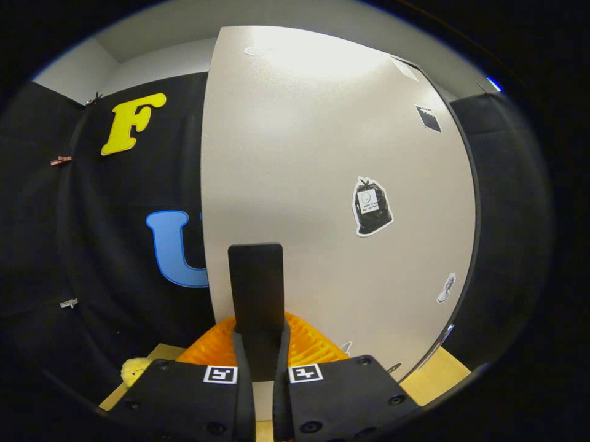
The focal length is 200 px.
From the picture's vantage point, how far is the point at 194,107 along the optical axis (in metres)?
0.631

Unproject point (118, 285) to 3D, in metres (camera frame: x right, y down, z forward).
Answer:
(-0.645, 0.277, 0.496)

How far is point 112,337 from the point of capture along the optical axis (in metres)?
0.451

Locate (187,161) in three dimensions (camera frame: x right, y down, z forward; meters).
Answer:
(-0.379, -0.257, 0.628)

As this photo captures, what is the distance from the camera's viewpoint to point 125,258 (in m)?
0.521

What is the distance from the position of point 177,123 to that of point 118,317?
3.140 feet

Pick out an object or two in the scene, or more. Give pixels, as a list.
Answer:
- black bag (372, 207)
- dark sticker (429, 118)

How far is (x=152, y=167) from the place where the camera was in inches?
23.22

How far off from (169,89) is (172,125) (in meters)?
0.259

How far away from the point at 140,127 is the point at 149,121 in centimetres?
4.9

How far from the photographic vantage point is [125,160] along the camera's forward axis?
0.551 meters

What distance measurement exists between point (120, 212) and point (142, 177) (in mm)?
174

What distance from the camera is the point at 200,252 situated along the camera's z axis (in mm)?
607

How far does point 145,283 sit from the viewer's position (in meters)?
0.538

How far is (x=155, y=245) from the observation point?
1.847 feet
